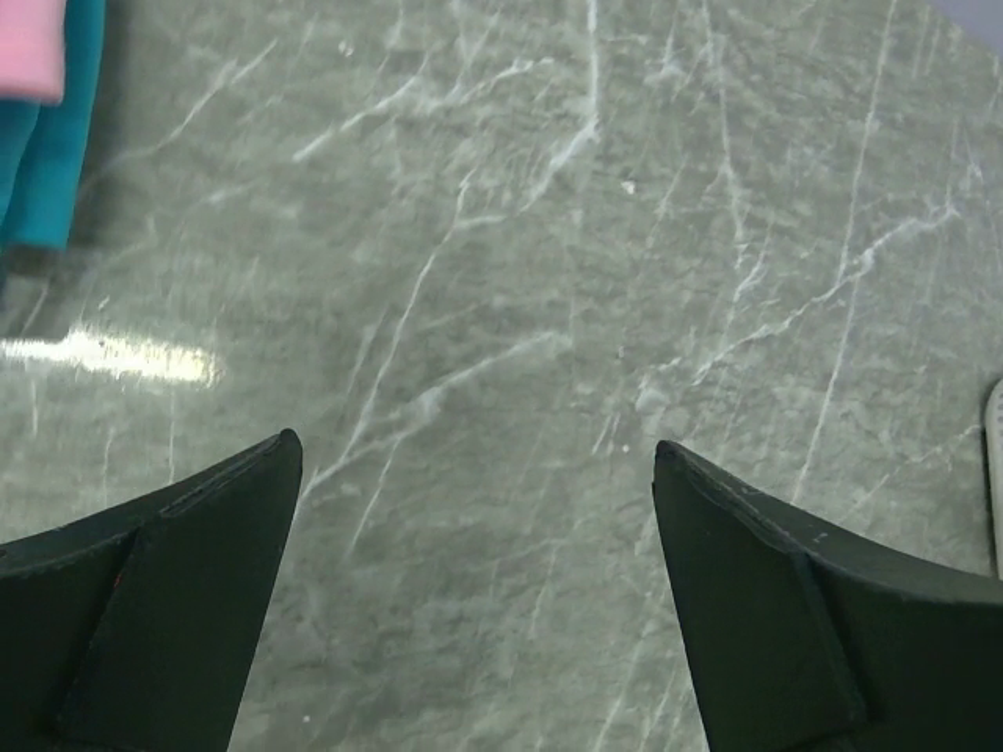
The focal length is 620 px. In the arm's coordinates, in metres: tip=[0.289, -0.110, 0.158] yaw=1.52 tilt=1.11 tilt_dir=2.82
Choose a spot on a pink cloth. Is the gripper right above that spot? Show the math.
Pink cloth: at (33, 58)
Going straight down, the gripper lands at: (334, 464)
Offset right in the image ≈ -0.110 m
Offset up in the image ≈ 0.111 m
Image right, in the arm's axes = (cos(yaw), sin(yaw)) = (cos(1.52), sin(1.52)) = (0.051, 0.999)
Image up, in the arm's axes = (-sin(yaw), cos(yaw)) = (-0.999, 0.051)
Move = offset right · image right + offset up · image up = -0.110 · (0.051, 0.999) + 0.111 · (-0.999, 0.051) = (-0.116, -0.104) m
Goal = tip + move = (0.289, -0.110) + (-0.116, -0.104) = (0.173, -0.214) m
Length of the move = √((-0.116)² + (-0.104)²) = 0.156 m
Lined up (within 0.02 m)? 0.156 ≥ 0.02, so no
